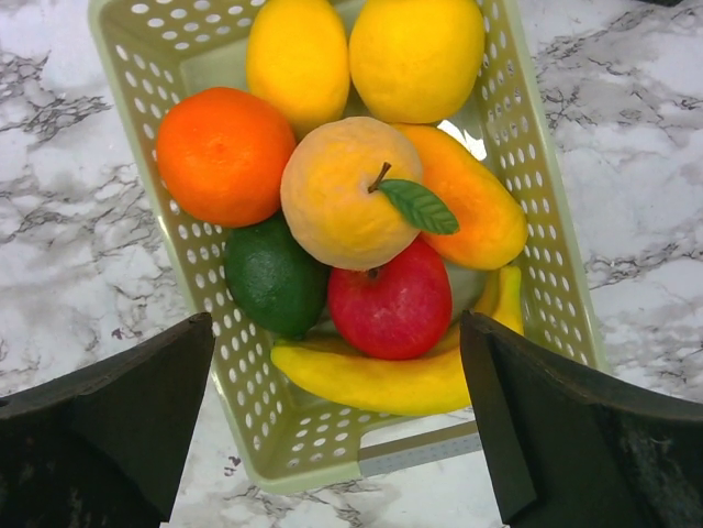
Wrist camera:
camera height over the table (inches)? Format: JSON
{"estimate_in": 12.3}
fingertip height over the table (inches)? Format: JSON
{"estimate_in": 6.6}
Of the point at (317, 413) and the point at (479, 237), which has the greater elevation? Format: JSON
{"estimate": "point at (479, 237)"}
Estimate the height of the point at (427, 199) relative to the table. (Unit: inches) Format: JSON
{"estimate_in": 4.2}
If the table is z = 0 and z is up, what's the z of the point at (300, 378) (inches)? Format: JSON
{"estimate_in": 2.6}
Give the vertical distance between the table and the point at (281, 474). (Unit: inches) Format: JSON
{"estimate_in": 3.2}
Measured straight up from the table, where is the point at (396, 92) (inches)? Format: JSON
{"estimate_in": 2.6}
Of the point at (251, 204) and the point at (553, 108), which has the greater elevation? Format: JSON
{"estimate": "point at (251, 204)"}
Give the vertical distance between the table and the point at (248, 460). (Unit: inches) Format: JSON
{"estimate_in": 3.4}
